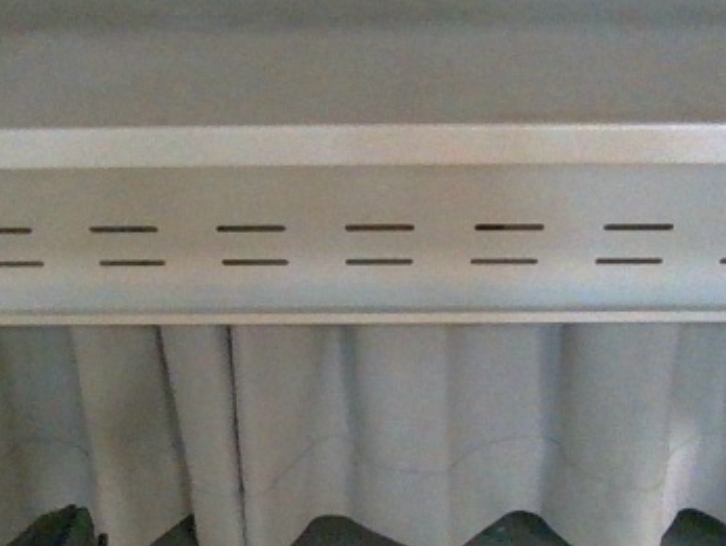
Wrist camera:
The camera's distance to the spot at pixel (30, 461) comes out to 0.742 metres.
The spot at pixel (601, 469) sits 0.750 metres from the camera.
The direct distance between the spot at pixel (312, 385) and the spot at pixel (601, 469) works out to 0.275 metres.
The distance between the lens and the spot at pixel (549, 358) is 0.746 metres.
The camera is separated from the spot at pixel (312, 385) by 0.701 metres.
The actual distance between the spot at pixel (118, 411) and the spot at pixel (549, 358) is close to 0.377 metres.
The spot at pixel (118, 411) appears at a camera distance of 0.681 metres.
